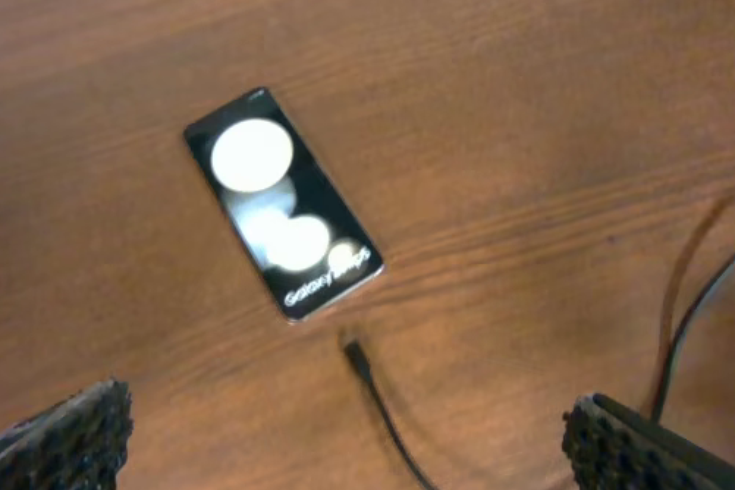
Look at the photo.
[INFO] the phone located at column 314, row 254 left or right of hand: Left.
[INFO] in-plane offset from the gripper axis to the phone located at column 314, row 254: 27 millimeters to the left, 63 millimeters down.
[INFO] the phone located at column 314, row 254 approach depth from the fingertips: 196 millimeters.
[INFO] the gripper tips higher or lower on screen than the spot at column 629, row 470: Higher.
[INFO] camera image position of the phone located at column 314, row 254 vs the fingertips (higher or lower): Higher.
